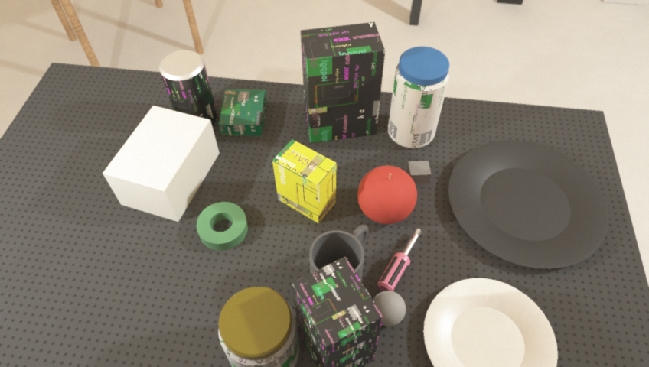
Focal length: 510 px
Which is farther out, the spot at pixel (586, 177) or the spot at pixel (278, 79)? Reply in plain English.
The spot at pixel (278, 79), by depth.
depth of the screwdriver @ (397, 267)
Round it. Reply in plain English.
0.66 m, roughly.
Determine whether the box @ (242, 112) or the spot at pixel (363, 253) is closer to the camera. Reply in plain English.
The spot at pixel (363, 253) is nearer.
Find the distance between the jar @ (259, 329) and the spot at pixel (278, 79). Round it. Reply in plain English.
About 1.50 m apart.
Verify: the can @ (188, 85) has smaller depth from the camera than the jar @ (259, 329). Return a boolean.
false
